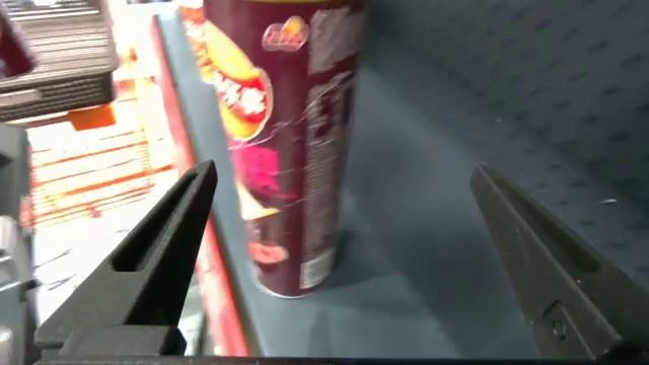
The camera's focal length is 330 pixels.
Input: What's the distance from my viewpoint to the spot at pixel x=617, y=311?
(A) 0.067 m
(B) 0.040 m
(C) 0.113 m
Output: A
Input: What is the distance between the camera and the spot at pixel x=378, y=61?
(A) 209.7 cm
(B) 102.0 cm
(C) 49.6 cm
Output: C
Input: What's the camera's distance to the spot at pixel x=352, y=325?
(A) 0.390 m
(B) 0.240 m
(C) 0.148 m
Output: B
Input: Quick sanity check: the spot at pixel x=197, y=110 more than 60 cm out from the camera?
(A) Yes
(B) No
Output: B
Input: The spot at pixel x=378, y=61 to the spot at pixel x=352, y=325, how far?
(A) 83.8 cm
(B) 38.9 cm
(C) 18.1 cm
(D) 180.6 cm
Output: B
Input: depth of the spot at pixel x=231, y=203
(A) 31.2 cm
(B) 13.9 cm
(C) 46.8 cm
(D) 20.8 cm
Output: A
